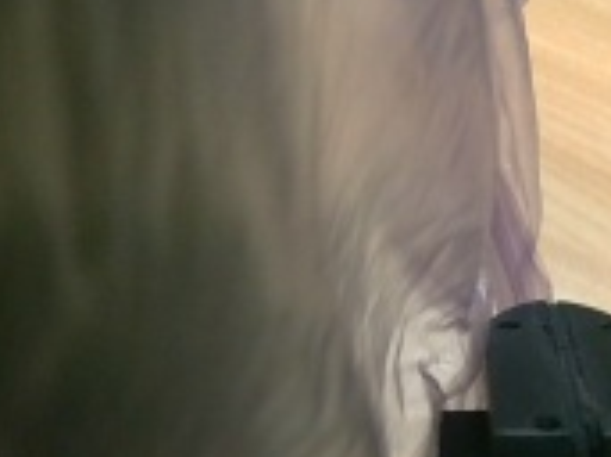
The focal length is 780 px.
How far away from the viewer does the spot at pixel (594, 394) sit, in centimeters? Roughly 8 centimeters.
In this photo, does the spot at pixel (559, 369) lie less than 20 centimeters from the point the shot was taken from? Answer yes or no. Yes.
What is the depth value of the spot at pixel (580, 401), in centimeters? 8 centimeters from the camera.
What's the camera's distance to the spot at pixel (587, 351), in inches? Maybe 4 inches.
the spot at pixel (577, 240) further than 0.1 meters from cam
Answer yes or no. Yes.
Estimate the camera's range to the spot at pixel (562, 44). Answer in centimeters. I'd estimate 30 centimeters.
